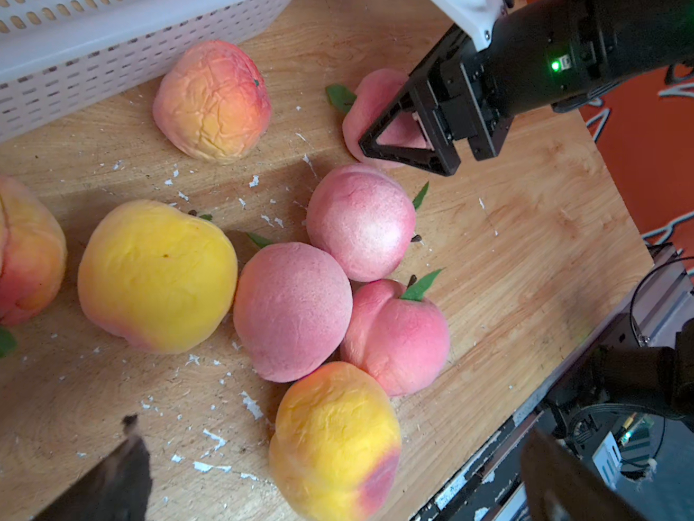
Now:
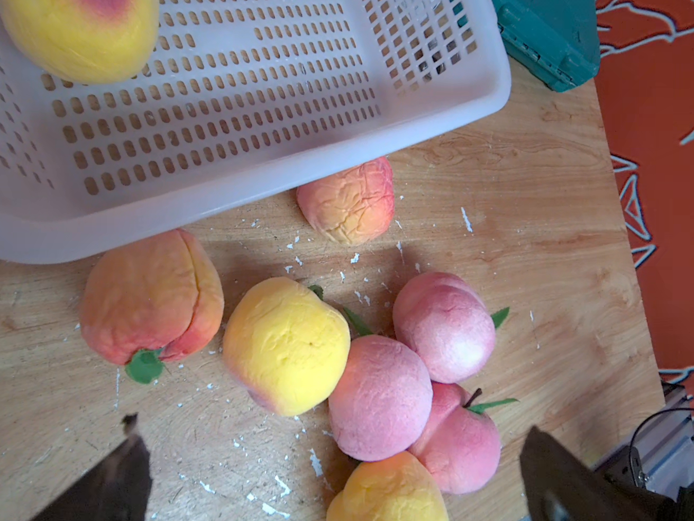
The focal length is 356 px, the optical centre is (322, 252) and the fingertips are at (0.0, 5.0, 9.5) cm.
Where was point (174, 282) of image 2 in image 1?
out of view
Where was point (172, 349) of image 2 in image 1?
[0, 305]
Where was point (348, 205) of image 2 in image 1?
[199, 105]
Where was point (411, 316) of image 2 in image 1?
[317, 216]
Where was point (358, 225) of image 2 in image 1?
[220, 125]
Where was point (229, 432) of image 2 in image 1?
[134, 395]
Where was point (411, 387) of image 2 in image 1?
[312, 281]
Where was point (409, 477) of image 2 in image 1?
[338, 382]
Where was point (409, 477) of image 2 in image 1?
[338, 383]
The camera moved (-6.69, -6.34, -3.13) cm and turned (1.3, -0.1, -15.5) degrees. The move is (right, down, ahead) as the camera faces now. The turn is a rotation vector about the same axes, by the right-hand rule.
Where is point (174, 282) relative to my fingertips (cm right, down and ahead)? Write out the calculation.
Same point in image 1: out of view, so can't triangulate
Depth ≈ 17.9 cm
Right of the camera = (x - centre x) · depth / focal length = (174 - 322) · 17.9 / 356 = -7.4 cm
Down from the camera = (y - centre y) · depth / focal length = (282 - 252) · 17.9 / 356 = 1.5 cm
Offset = (right, down, depth) - fingertips = (-7.4, 1.5, 17.9) - (0.0, 5.0, 9.5) = (-7.4, -3.5, 8.4) cm
If I closed now, would that point be between the fingertips? no
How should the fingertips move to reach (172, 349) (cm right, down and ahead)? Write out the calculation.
Same point in image 1: (0, 305)
Lens distortion: small
Without the rotation = (0, 305) rotated by (-1.3, 0.1, 15.5) degrees = (-3, 225)
Shift in x = -3 - 172 = -175 px
Pixels from centre = -3 - 322 = -325 px
Depth = (focal length · move right - pixels from centre · move ahead) / shift = (356 · (-6.69) - (-325) · (-3.13)) / (-175) = (-2381.64 - 1017.25) / (-175) = -3398.89 / (-175) = 19.4 cm
Right of the camera ≈ -8.2 cm
Down from the camera ≈ 5.0 cm
Offset = (right, down, depth) - fingertips = (-8.2, 5.0, 19.4) - (0.0, 5.0, 9.5) = (-8.2, 0.0, 9.9) cm
If I closed now, would that point be between the fingertips? no
